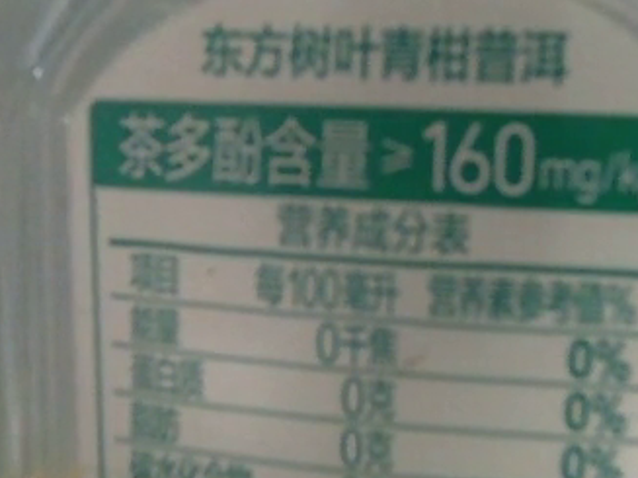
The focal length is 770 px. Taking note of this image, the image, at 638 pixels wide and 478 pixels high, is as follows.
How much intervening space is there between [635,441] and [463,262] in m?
0.018

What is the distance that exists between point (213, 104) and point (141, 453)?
0.088 feet

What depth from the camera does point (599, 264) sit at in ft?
0.173

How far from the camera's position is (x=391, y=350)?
2.25 inches

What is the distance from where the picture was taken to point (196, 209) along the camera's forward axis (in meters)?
0.058

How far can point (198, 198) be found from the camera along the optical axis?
0.058m

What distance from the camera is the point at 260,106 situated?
0.056 metres

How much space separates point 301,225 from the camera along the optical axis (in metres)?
0.057

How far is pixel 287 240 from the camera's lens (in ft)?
0.188

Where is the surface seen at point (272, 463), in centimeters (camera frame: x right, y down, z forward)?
(-0.3, 1.7, 5.8)

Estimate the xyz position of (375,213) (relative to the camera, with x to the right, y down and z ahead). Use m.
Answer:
(0.004, -0.002, 0.056)

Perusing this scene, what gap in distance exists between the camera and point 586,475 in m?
0.055

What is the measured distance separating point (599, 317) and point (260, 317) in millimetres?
25

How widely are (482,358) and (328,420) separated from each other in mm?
12

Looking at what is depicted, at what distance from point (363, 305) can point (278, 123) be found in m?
0.015

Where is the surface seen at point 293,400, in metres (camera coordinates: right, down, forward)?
(-0.002, 0.012, 0.058)

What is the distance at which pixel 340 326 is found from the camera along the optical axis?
0.057 m
